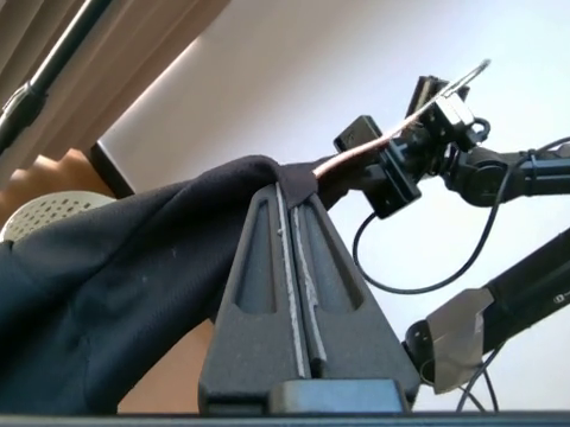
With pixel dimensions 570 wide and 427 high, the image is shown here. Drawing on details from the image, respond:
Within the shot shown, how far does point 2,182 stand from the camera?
1.113 m

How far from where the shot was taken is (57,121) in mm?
1092

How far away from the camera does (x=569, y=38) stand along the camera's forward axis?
3.694 ft

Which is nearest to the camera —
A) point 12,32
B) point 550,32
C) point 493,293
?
point 493,293

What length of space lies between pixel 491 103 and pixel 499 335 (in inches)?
35.33

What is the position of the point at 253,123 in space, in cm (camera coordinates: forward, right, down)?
(141.2, -11.9, -33.1)

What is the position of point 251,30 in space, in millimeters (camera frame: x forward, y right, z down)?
(1341, -121, -646)

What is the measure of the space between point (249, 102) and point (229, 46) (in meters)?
0.210

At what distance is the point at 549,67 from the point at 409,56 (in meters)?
0.385

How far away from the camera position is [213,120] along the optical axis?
144.6 cm

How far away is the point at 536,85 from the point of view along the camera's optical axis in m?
1.171

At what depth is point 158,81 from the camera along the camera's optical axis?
145.4 cm

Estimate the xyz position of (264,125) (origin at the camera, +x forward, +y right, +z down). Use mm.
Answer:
(1404, -79, -324)

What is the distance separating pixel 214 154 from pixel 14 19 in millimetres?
848

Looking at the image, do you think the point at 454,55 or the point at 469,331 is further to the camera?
the point at 454,55

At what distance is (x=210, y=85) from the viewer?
4.649 ft

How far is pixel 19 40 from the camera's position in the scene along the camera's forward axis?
0.722m

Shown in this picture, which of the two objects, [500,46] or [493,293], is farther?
[500,46]

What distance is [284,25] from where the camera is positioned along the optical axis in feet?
4.307

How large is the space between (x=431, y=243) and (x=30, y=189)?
56.60 inches

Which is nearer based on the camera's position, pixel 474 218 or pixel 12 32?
pixel 12 32

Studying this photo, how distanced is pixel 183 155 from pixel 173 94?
239 millimetres

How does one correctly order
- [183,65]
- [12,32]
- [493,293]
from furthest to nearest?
[183,65]
[12,32]
[493,293]
